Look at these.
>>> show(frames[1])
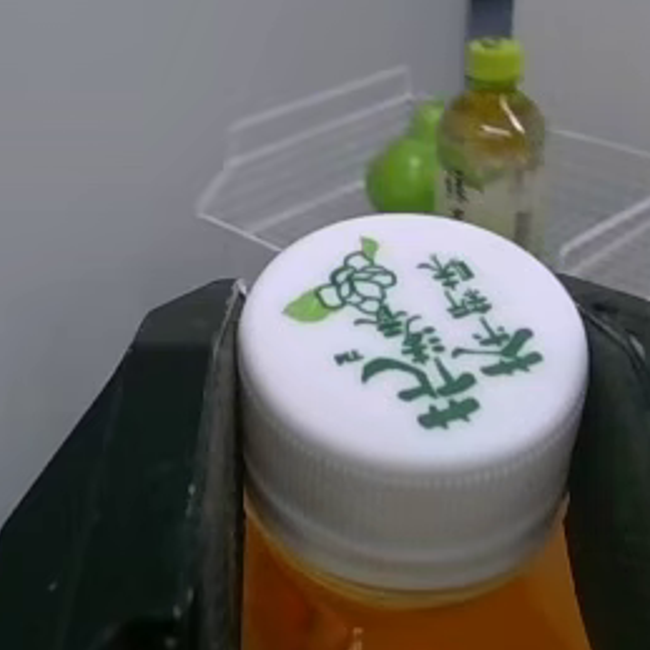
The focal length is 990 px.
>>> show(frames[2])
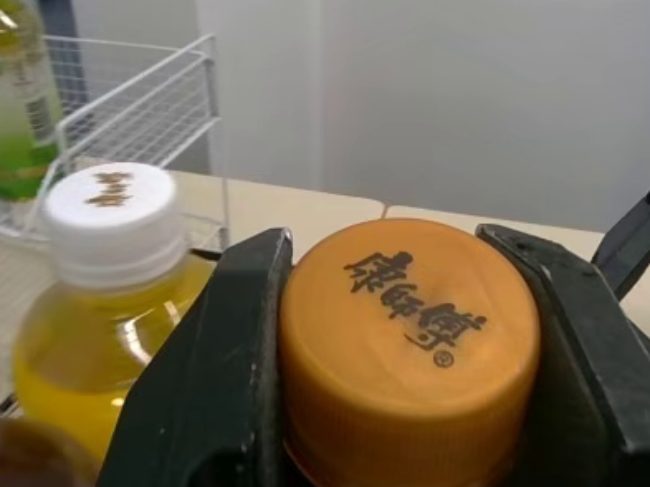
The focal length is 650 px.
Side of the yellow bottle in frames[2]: left.
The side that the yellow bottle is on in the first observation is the right.
